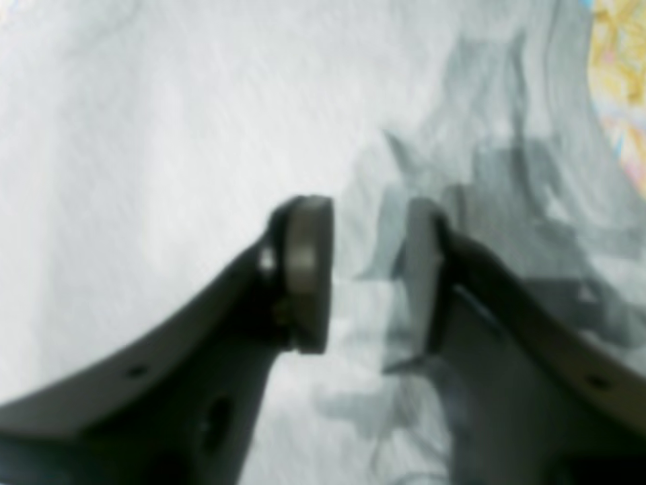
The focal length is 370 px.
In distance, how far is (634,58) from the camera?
0.184 meters

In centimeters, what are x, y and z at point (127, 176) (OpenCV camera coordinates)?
(-13.0, -4.5, 26.4)

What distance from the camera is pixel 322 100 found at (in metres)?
0.230

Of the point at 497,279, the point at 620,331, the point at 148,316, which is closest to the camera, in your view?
the point at 497,279

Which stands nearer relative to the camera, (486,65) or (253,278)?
(253,278)

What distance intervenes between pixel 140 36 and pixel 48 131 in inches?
3.77

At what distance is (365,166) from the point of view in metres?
0.217

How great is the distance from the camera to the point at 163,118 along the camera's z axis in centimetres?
26.2

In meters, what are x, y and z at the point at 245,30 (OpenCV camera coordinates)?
(-0.051, -0.142, 0.255)

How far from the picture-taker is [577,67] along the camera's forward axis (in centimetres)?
19.1

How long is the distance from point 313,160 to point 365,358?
119 mm

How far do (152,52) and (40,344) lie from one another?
212 mm

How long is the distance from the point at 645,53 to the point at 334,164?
18.3 centimetres

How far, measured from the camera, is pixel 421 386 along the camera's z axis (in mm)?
189

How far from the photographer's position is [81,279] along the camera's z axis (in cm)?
26.2

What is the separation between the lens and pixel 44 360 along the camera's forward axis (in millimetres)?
261

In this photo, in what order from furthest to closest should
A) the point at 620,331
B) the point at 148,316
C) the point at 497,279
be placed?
the point at 148,316 → the point at 620,331 → the point at 497,279

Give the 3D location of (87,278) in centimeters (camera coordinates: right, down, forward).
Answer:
(-15.3, 2.4, 26.1)

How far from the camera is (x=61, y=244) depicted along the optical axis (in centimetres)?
27.1

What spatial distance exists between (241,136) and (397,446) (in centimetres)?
20.3

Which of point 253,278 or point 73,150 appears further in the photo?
point 73,150

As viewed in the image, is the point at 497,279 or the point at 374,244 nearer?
the point at 497,279

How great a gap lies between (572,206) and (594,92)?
0.217ft
